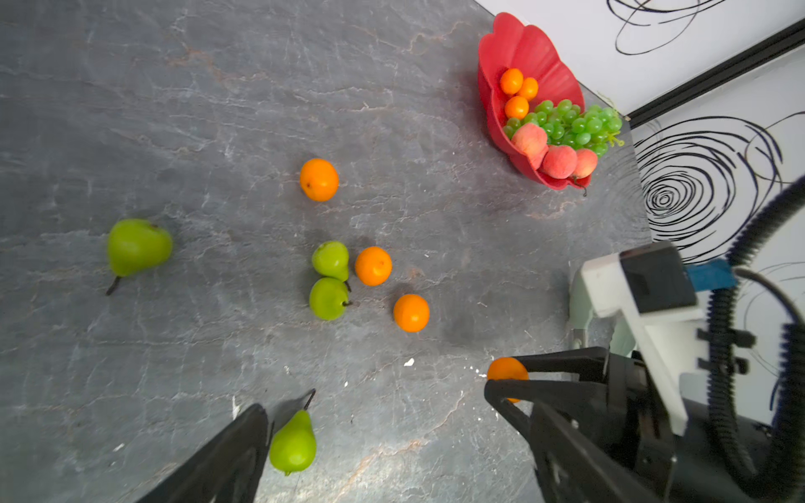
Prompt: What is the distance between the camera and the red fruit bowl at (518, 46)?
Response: Roughly 42.6cm.

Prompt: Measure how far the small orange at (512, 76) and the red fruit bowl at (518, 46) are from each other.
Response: Roughly 5.3cm.

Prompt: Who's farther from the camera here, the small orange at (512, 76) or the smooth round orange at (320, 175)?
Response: The small orange.

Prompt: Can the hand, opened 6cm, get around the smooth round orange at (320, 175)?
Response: Yes.

